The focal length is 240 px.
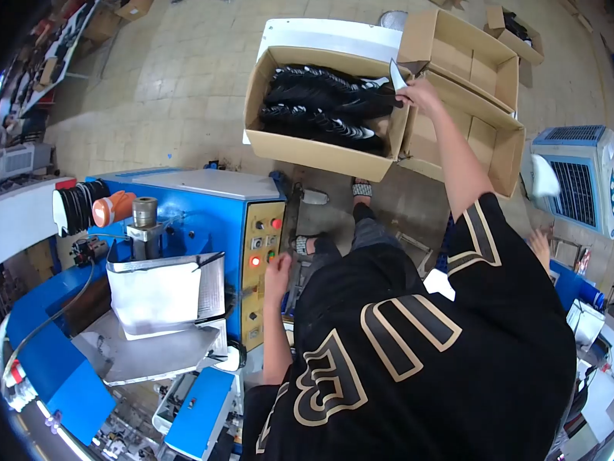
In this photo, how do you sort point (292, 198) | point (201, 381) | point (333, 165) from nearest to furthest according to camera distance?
point (333, 165) → point (201, 381) → point (292, 198)

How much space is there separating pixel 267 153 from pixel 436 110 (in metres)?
0.502

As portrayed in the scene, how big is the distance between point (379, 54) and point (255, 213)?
2.489 feet

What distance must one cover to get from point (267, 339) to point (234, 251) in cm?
39.7

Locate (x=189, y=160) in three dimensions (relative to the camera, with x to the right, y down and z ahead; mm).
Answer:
(-1006, -589, 1764)

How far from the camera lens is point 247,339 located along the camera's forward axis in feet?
3.243

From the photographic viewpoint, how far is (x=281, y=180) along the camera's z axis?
158.3 centimetres

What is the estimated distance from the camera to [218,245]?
0.807 m

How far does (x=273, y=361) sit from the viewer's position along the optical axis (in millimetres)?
468

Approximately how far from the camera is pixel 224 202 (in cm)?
78.5

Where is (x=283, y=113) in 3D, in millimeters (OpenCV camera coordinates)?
(-82, -371, 684)

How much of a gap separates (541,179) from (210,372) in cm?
190.9

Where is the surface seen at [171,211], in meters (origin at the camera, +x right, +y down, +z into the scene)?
(-0.537, -0.076, 0.821)

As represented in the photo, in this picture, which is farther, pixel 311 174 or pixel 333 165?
pixel 311 174

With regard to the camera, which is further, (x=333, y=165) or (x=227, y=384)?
(x=227, y=384)

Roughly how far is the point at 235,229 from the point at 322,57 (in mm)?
660

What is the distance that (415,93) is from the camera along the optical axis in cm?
40.8

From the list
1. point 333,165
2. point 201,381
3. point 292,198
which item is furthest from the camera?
point 292,198

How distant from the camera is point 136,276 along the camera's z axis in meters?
0.489

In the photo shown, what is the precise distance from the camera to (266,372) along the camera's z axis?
45.3cm

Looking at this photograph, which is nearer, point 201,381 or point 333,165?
point 333,165

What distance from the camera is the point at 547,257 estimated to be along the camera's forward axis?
1.596 feet

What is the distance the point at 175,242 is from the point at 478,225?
0.936 metres
